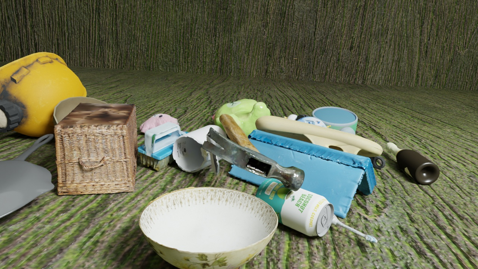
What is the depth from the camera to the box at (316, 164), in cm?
61.0
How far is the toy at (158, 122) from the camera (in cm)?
89.2
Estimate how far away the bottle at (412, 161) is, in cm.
72.9
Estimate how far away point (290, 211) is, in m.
0.443
